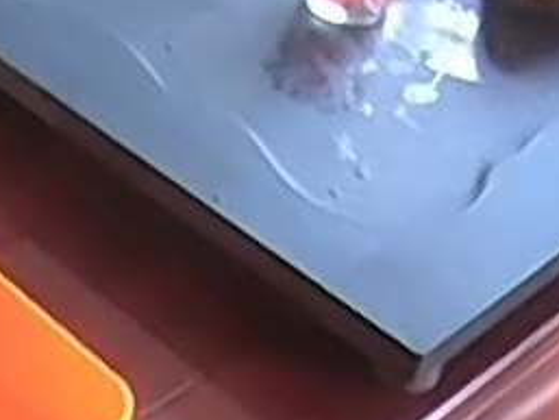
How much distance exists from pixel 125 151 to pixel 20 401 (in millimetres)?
134

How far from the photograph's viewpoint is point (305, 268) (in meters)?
0.63

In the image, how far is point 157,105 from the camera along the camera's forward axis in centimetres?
71.1

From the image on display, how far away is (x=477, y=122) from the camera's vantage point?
74.0 centimetres

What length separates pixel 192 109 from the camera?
0.72 metres

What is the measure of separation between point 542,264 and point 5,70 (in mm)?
278

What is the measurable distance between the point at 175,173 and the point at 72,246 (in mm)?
112

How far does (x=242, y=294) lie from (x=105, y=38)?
154 mm

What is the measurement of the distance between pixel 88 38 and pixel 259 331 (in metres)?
0.18

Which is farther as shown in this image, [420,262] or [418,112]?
[418,112]

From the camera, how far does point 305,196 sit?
67.1 cm

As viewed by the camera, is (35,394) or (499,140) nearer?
(35,394)

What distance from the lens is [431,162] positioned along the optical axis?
2.330ft

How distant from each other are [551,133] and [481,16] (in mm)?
129

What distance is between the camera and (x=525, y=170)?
702 millimetres

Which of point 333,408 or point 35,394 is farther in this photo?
point 333,408

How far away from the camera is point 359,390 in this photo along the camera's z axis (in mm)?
676

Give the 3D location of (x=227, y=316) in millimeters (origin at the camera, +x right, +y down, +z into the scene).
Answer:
(-26, 52, 716)

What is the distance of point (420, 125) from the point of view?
73.5 cm

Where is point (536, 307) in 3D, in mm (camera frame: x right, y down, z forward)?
(120, 46, 689)

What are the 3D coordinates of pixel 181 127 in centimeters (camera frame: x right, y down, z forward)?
(-4.7, -4.0, 70.1)
